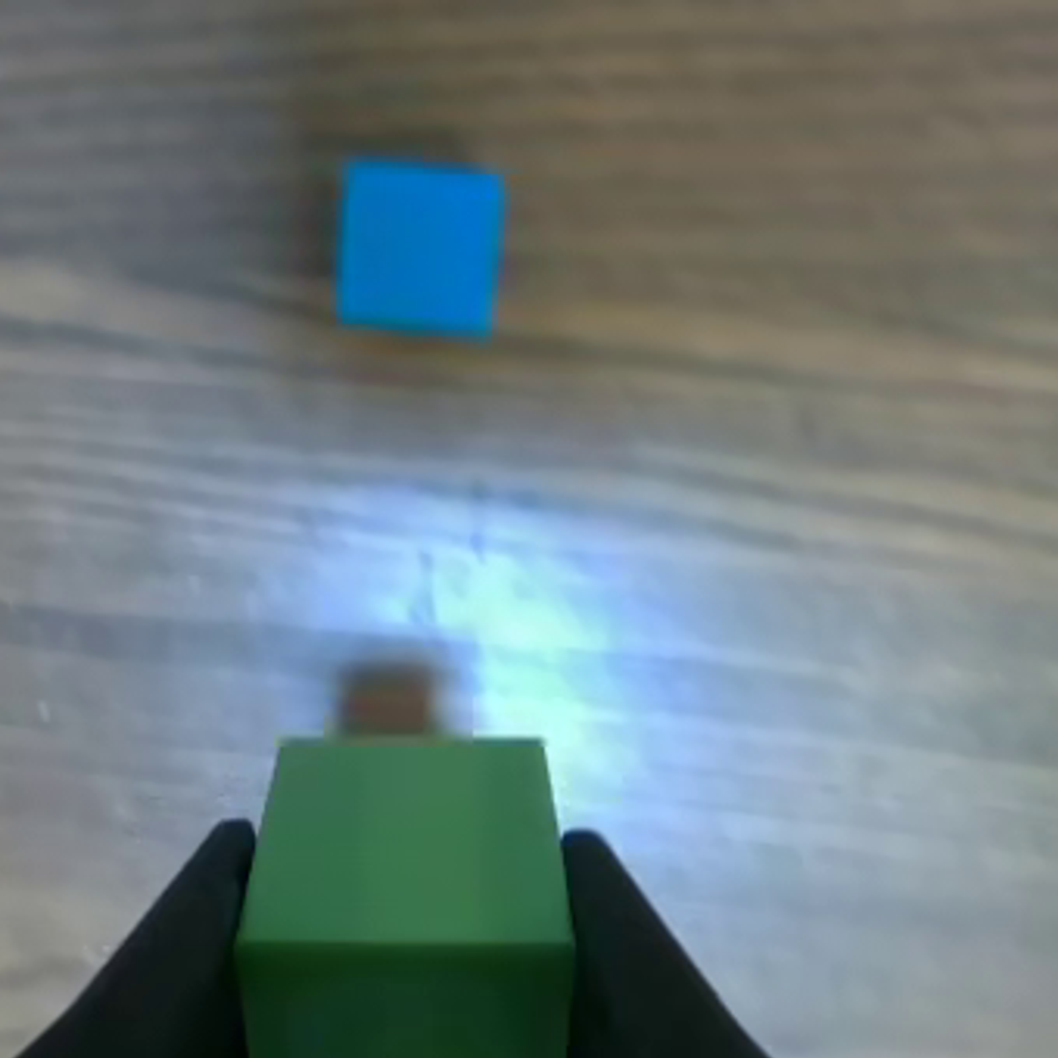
Operator: If depth keying removed only the more distant of the green cube @ [399, 847] and the blue cube @ [418, 244], would the blue cube @ [418, 244] stay in the picture?
(A) yes
(B) no
Robot: (B) no
Operator: Would the blue cube @ [418, 244] lead if the green cube @ [399, 847] and the blue cube @ [418, 244] got reeled in toward the camera together?
(A) yes
(B) no
Robot: (B) no
